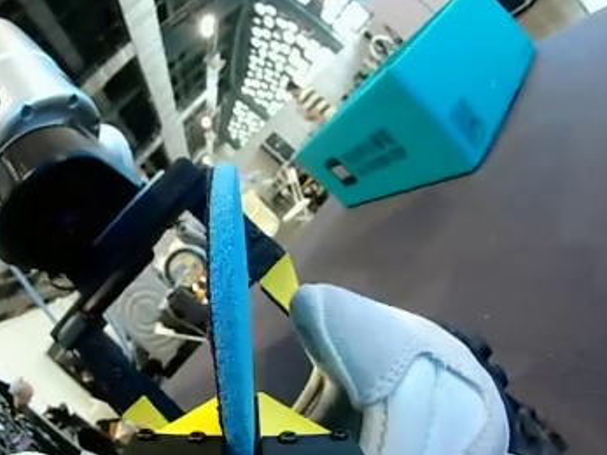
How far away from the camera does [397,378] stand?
93 mm

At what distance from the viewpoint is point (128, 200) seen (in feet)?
0.579

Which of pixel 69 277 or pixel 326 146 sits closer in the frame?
pixel 69 277

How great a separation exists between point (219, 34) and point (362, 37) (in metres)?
2.803

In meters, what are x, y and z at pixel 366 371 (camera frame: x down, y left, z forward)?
(0.039, -0.018, 0.094)

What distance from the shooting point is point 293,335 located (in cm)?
44.2

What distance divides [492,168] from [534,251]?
6.04 inches

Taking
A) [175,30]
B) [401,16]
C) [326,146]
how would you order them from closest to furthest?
[326,146], [401,16], [175,30]

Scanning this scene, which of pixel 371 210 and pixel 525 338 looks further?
pixel 371 210

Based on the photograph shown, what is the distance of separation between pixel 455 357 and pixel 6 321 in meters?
5.767

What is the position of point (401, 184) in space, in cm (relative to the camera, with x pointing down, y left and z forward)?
(-6.0, -13.6, 49.6)

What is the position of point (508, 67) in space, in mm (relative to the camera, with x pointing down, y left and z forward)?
(-218, -283, 409)

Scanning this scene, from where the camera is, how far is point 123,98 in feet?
20.557

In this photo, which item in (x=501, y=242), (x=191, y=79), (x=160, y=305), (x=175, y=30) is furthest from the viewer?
(x=191, y=79)

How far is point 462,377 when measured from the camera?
3.72 inches

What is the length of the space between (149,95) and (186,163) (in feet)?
24.361

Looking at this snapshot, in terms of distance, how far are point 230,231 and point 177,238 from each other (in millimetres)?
3546

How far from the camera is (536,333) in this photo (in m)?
0.165

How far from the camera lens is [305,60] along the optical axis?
657.9 centimetres

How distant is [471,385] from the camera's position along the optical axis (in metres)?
0.093

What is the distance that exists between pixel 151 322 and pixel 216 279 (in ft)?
10.049

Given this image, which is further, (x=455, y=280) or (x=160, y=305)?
(x=160, y=305)

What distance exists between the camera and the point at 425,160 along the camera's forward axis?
0.416 metres
